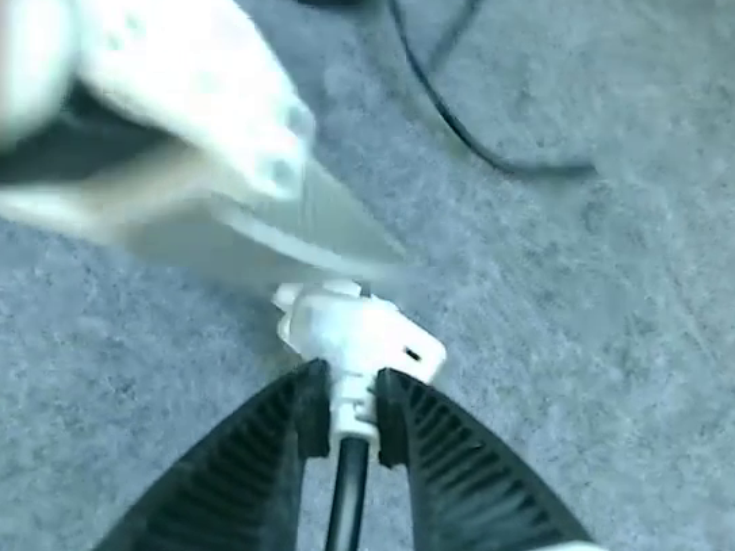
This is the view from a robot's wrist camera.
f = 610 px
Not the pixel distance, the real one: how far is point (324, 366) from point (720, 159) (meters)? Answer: roughly 0.189 meters
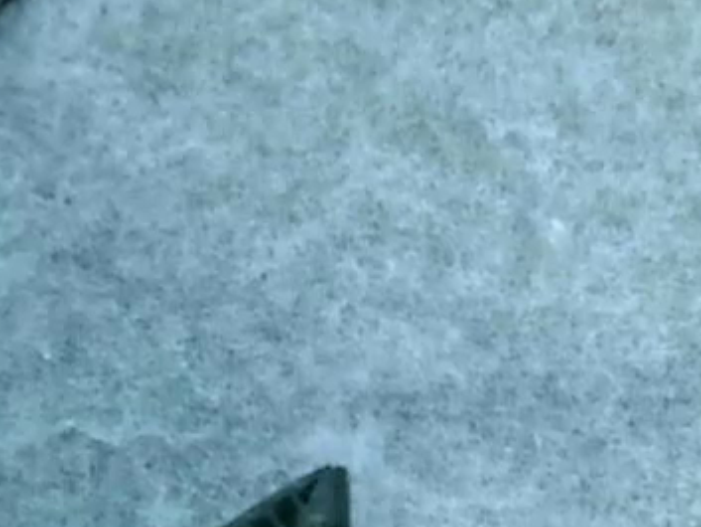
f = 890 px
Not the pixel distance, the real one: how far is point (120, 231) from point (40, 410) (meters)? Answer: roughly 0.029 meters
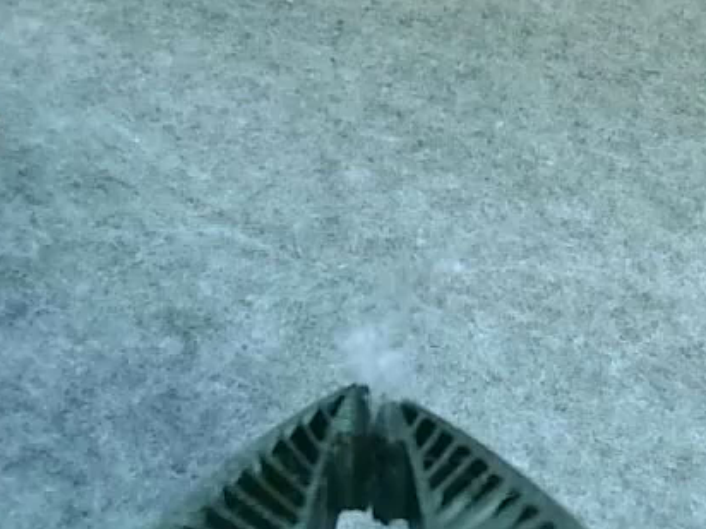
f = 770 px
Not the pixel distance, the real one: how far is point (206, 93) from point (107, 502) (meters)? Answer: roughly 0.117 meters
